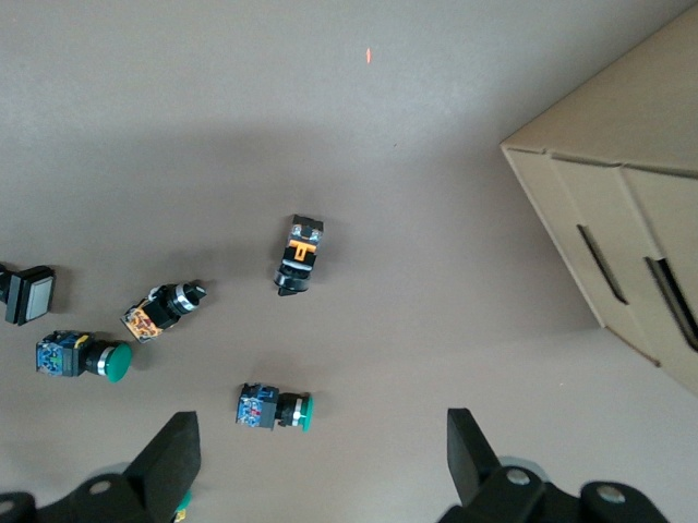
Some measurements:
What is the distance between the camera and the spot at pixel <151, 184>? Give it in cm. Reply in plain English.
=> In camera coordinates, the spot at pixel <151, 184> has a depth of 39.0 centimetres.
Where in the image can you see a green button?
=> <272, 408>
